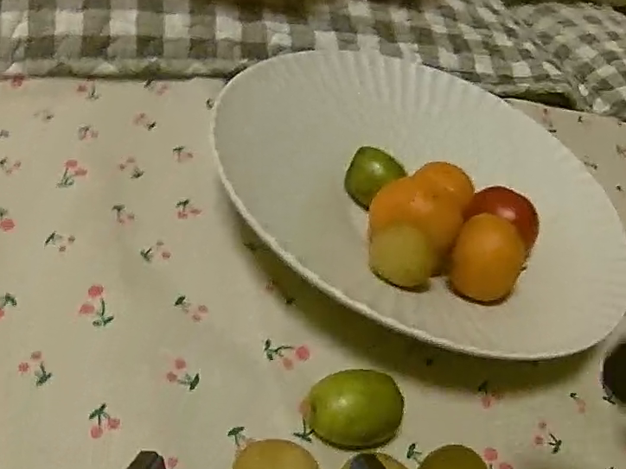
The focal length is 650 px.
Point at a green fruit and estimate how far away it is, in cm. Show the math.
Location: (354, 408)
Endpoints: (307, 408), (403, 408)
Size in the image = 403 - 307 = 96 px
True size ~ 3.4 cm
Distance from the camera = focal length * true size / size in the image = 650 * 3.4 / 96 = 23.0 cm
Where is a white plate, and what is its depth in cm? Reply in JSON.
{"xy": [292, 119], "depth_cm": 31.2}
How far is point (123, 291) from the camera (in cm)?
24.9
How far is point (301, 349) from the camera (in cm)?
25.4
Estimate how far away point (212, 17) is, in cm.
35.2
